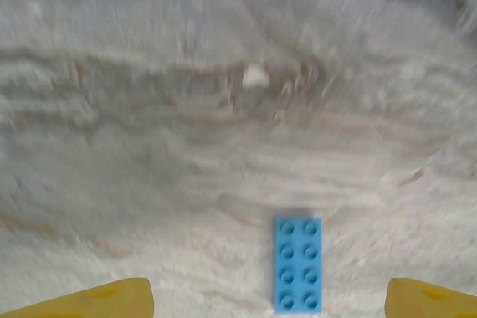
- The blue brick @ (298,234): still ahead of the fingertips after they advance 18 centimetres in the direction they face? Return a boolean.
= false
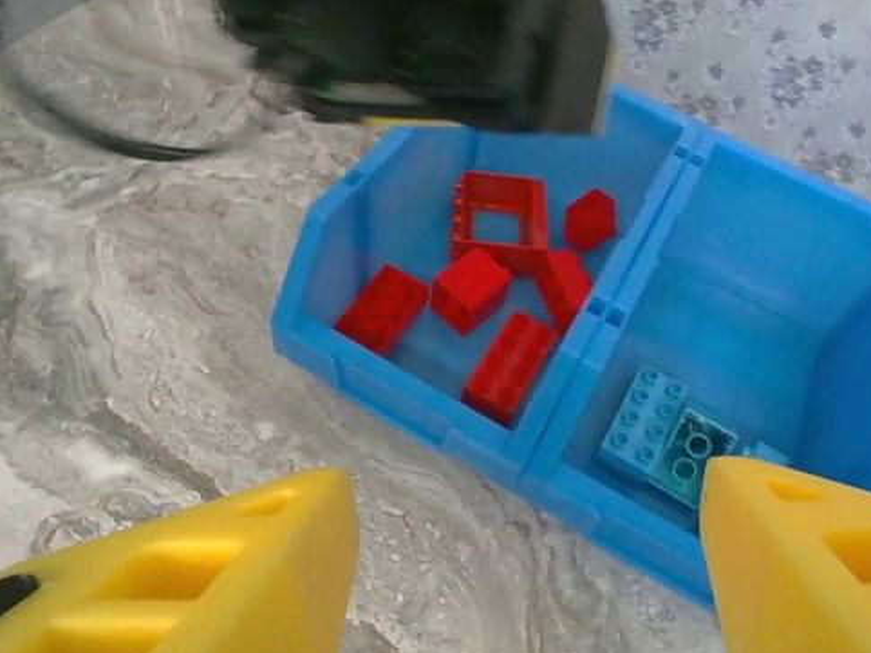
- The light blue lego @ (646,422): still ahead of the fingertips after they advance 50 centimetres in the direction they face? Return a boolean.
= false
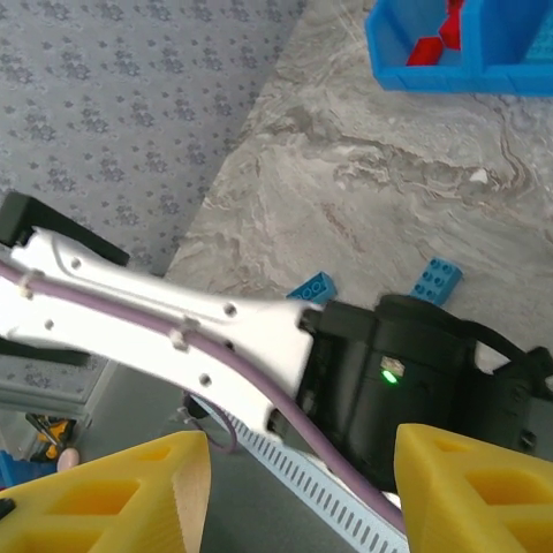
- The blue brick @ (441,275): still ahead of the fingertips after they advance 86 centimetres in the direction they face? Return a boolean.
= false
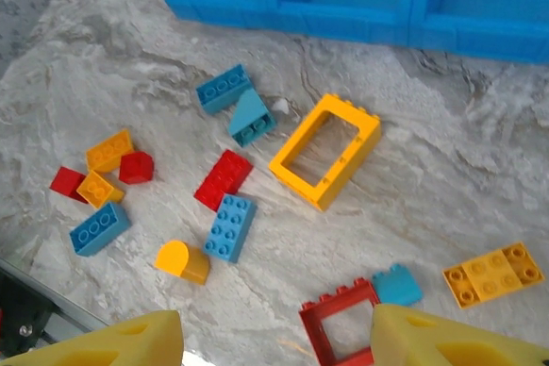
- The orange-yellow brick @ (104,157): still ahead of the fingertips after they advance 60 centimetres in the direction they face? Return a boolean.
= false
